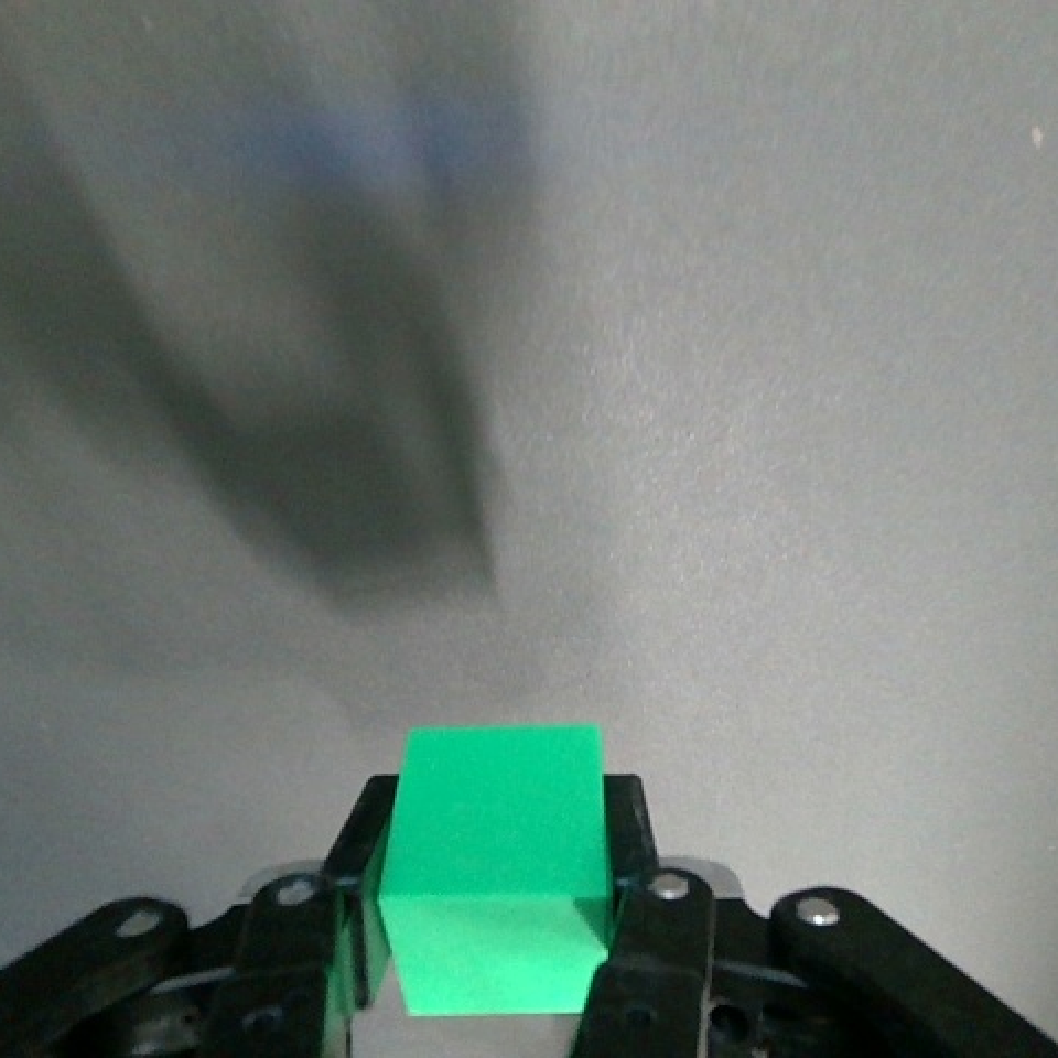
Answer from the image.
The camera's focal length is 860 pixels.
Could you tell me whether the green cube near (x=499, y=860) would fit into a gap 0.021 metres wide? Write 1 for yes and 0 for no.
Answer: 0
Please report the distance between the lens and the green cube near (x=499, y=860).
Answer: 13.0 centimetres
